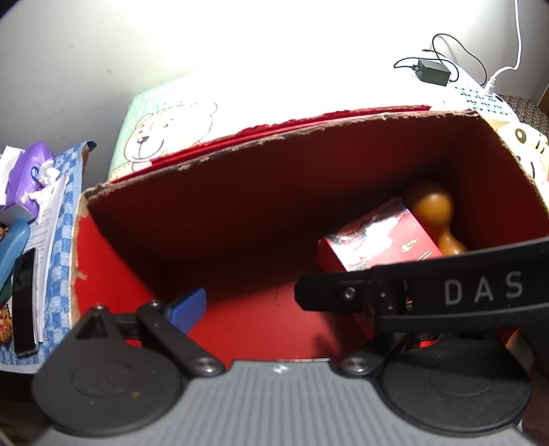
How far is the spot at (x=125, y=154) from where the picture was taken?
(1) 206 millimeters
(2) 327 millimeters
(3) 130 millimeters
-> 2
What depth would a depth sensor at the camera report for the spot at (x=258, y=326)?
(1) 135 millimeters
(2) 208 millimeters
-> 2
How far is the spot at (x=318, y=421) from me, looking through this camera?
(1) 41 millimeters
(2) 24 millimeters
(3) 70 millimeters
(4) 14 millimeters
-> 1
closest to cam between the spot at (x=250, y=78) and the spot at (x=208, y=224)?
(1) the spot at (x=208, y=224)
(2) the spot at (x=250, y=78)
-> 1
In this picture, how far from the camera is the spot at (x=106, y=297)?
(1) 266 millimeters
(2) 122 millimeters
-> 2
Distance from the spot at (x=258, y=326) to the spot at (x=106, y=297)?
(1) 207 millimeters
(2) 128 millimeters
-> 2
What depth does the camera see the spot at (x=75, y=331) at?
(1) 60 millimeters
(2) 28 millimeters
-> 1
